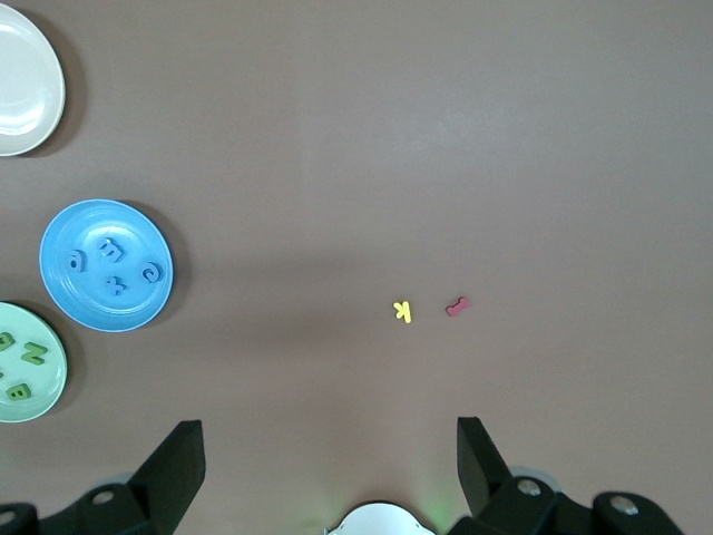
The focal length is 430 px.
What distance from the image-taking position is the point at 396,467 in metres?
0.703

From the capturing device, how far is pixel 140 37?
58.7 centimetres

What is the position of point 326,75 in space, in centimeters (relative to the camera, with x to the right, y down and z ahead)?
(-4.4, -26.6, 58.9)

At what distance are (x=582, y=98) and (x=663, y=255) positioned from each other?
25.7cm

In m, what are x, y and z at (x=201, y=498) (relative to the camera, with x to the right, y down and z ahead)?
(-0.269, 0.391, 0.729)

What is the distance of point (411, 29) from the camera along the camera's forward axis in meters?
0.575

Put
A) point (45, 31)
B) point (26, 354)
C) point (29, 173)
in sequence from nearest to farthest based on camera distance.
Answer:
point (45, 31) → point (29, 173) → point (26, 354)

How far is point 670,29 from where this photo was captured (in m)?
0.562

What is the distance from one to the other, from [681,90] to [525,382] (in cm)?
46.2

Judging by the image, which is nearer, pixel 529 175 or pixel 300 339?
pixel 529 175

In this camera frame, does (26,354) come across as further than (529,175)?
Yes

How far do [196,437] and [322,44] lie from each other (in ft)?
1.866

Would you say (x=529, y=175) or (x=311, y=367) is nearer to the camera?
(x=529, y=175)

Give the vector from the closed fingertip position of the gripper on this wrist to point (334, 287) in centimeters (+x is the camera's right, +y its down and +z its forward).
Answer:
(-2.5, -3.3, 48.3)

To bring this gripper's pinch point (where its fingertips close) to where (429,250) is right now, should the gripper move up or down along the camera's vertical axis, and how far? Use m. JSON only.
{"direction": "up", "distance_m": 0.088}

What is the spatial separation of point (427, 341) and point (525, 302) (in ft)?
0.515

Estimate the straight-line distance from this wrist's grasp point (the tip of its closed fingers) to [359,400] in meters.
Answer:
0.539

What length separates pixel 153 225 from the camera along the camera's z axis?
2.014 feet

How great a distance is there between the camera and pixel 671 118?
0.584 meters

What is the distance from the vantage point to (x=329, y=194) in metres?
0.620

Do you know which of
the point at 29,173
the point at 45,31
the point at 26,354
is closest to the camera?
the point at 45,31

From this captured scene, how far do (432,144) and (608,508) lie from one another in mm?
559

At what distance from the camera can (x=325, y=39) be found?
581 mm

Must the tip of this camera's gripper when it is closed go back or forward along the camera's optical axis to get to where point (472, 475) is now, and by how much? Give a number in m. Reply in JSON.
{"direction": "back", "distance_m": 0.036}

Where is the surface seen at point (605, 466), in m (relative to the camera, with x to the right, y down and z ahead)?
(0.399, 0.319, 0.690)

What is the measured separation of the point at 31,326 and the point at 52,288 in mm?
79

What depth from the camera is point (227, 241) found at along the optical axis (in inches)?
25.13
